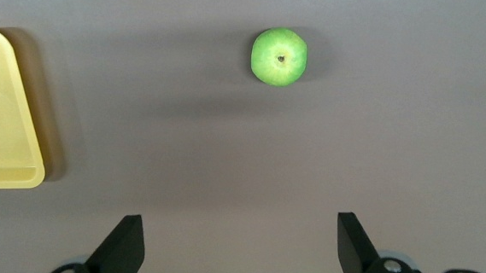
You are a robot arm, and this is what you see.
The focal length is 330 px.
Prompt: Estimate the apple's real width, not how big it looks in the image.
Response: 72 millimetres.

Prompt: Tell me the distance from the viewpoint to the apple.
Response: 423 millimetres.

